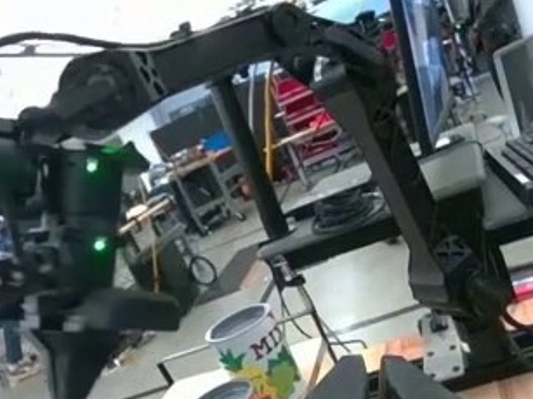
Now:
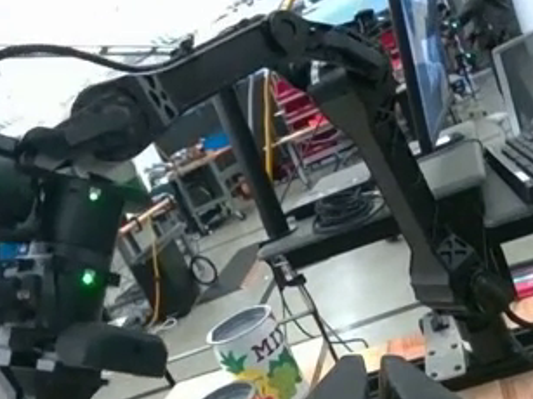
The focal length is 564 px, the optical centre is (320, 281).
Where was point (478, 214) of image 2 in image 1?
[477, 216]
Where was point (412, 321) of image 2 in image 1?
[410, 323]
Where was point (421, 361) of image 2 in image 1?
[419, 362]
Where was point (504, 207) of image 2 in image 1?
[503, 209]
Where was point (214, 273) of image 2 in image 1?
[213, 273]
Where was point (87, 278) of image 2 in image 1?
moved
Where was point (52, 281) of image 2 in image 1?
moved
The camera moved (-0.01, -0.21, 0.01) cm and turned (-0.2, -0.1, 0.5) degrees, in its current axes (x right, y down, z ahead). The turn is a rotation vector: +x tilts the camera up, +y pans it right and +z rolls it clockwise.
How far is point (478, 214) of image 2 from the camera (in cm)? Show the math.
Same point in image 1: (477, 216)
Lens distortion: small
Corrected for the turn = (477, 216) rotated by (0.2, 0.1, -0.5) degrees = (478, 213)
Shift in y = 213 - 214 = -1 px, too small to triangulate
Estimated depth ≈ 97.9 cm
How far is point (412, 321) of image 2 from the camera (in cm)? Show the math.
Same point in image 1: (410, 323)
Lens distortion: small
Corrected for the turn = (410, 323) rotated by (0.2, 0.1, -0.5) degrees = (411, 320)
Shift in x = 411 - 412 = -1 px, too small to triangulate
Estimated depth ≈ 283.2 cm
